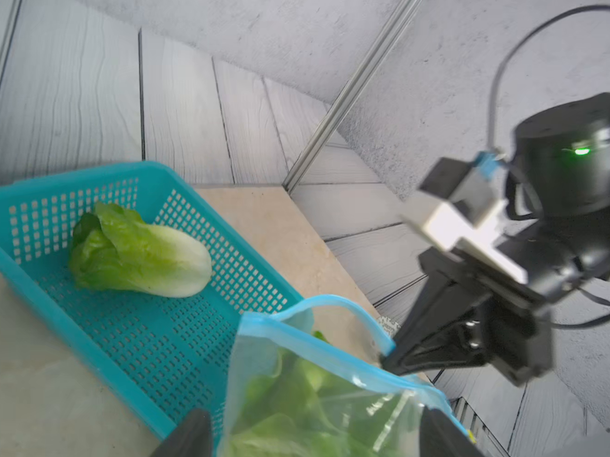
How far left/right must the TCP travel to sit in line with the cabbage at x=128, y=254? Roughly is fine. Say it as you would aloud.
Twenty centimetres left

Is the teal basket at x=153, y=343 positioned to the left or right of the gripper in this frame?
Left

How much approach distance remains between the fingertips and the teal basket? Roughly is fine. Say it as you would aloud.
Twenty-three centimetres

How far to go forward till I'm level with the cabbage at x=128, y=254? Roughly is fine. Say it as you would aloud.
Twenty-five centimetres

